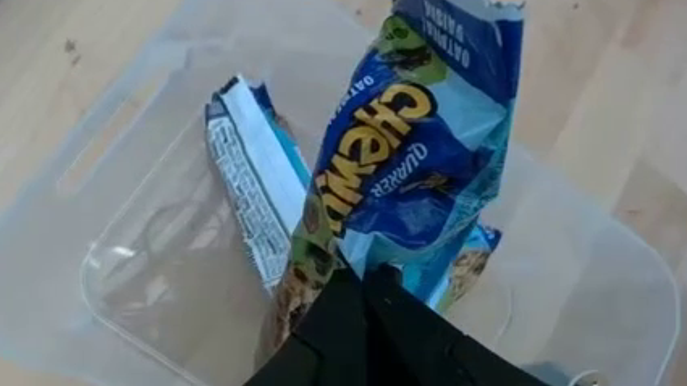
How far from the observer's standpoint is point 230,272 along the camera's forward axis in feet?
0.740

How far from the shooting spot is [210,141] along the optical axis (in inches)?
8.89

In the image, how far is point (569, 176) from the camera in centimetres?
28.9

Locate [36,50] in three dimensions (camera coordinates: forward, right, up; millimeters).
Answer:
(217, -134, 62)

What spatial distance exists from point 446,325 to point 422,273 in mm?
34

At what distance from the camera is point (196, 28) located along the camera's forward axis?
0.240 m

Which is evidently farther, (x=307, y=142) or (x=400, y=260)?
(x=307, y=142)

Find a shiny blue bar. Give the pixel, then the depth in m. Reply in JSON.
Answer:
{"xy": [416, 141], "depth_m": 0.100}

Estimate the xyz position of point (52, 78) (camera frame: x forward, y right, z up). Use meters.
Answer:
(0.217, -0.126, 0.050)

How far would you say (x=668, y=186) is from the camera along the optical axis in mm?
308

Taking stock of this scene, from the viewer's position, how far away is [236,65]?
0.797ft

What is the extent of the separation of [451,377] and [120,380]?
0.603 ft

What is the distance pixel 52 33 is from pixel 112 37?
0.99 inches

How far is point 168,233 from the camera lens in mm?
221

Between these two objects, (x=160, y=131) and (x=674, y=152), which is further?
(x=674, y=152)

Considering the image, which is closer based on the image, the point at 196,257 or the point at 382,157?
the point at 382,157

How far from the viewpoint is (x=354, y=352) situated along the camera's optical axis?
7.1 cm

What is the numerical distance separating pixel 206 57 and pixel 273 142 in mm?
59
